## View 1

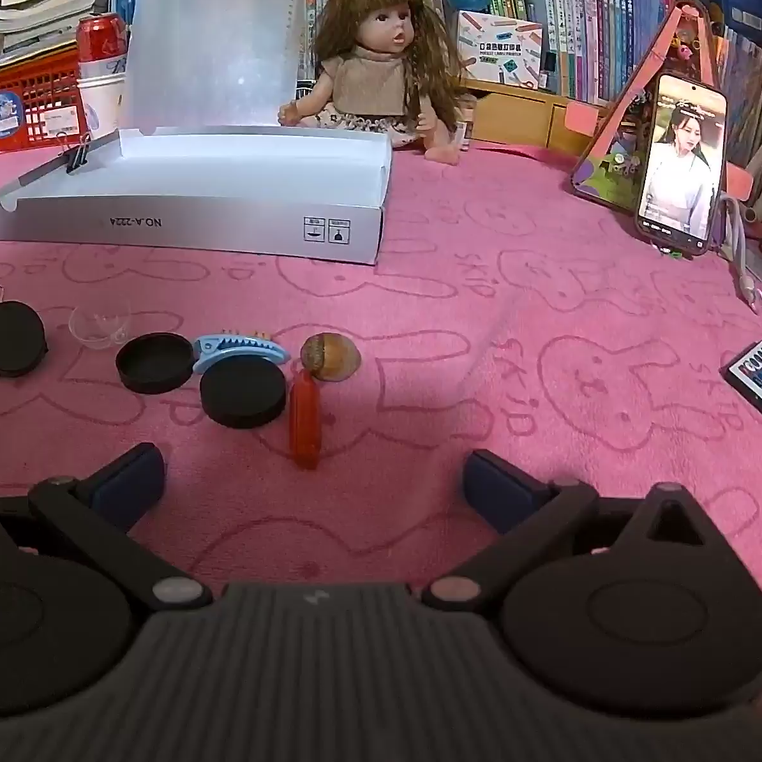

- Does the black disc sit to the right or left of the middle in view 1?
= left
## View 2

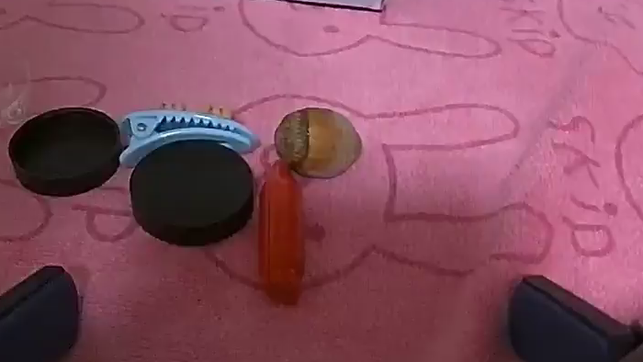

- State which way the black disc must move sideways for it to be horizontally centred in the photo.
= right
